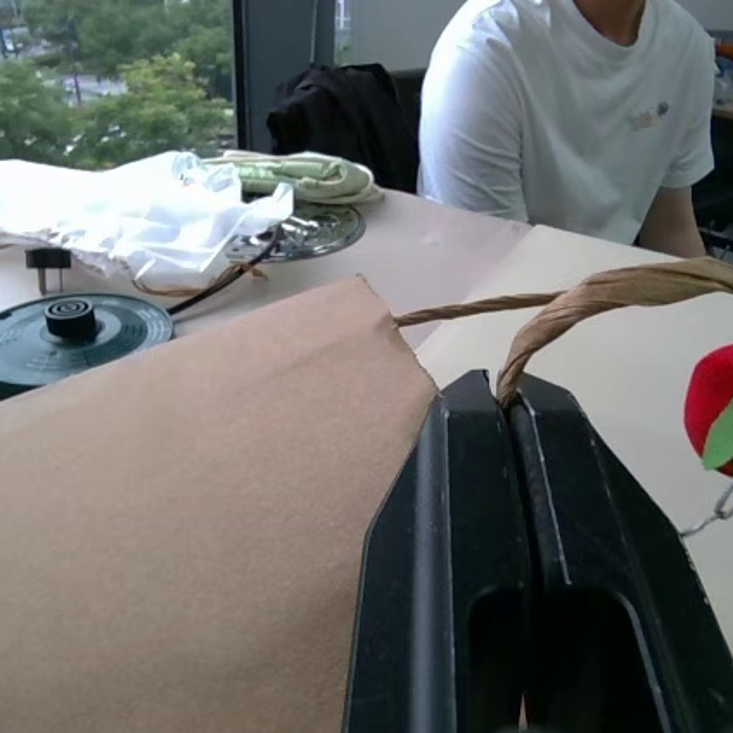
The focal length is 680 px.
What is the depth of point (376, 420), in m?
0.115
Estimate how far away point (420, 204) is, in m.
0.725
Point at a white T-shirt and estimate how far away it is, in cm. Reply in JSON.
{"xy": [571, 90], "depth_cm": 85.5}
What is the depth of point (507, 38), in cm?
82.4
